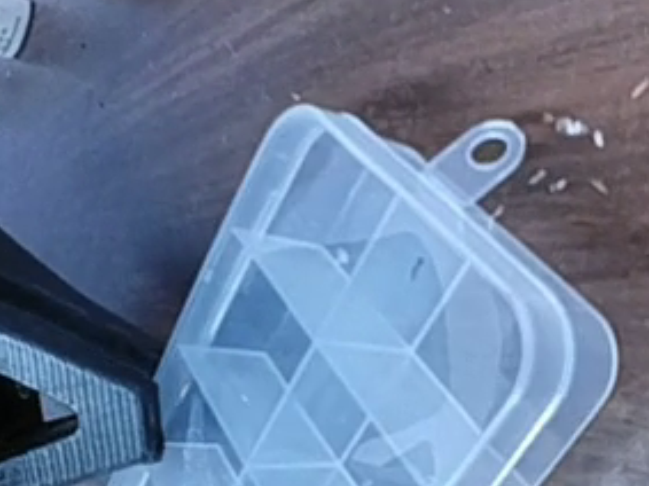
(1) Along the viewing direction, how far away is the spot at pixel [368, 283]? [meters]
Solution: 0.120
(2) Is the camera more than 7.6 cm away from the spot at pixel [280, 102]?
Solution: yes
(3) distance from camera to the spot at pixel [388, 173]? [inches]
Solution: 4.6
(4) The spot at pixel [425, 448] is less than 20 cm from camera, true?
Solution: yes
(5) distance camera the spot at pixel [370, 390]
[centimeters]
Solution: 11.5
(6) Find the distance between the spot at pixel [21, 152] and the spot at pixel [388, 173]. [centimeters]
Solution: 23.9
